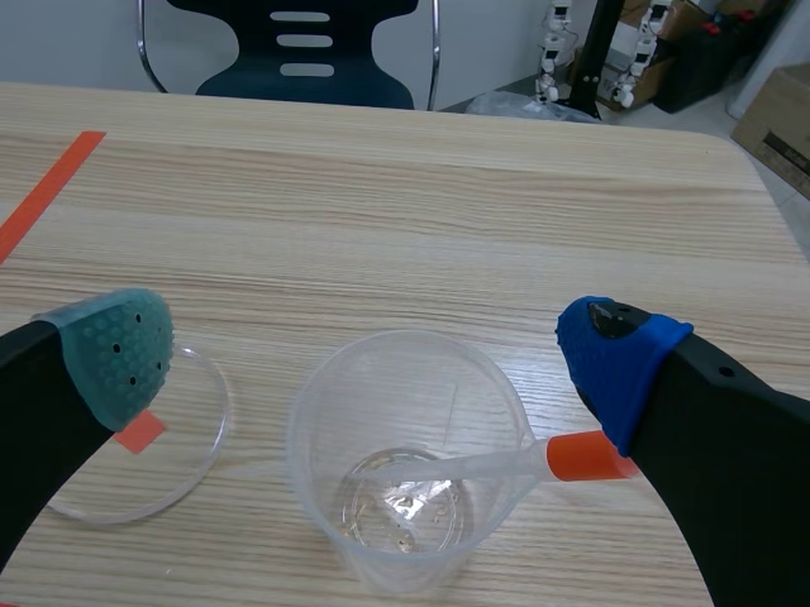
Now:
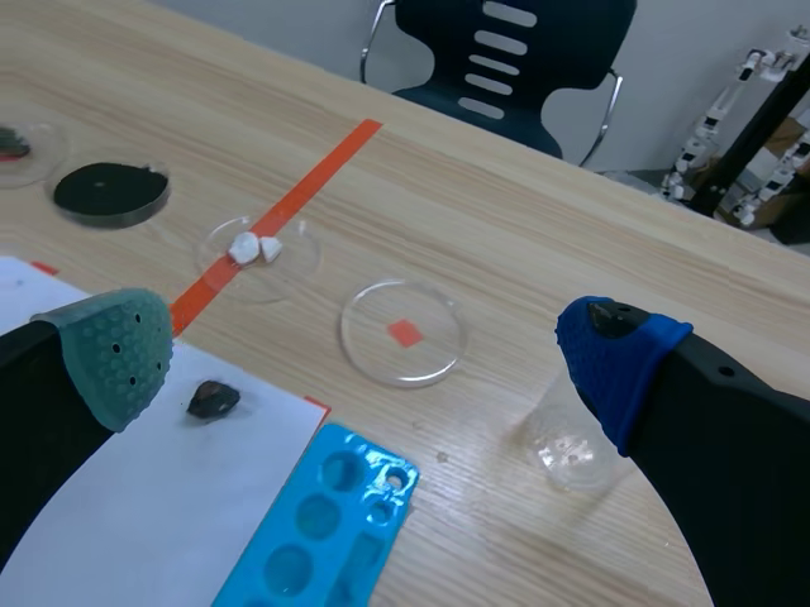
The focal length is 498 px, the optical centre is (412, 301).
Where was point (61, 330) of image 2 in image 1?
on the gripper
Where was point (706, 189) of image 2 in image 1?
[580, 81]
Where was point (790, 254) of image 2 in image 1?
[646, 134]
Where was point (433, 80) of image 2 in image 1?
[244, 55]
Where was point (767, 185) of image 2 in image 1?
[636, 59]
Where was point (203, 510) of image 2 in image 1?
out of view
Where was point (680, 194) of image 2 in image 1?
[555, 95]
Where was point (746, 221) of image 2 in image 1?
[627, 103]
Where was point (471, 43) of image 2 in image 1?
[265, 1]
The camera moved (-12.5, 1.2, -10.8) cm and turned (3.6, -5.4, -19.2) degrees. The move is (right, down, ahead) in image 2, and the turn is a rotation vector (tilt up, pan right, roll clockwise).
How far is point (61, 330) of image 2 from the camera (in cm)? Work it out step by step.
Match in image 1: it moves with the camera, so can't triangulate
Depth ≈ 8.2 cm
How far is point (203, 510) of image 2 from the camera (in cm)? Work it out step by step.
Match in image 1: out of view, so can't triangulate
Depth ≈ 26.6 cm
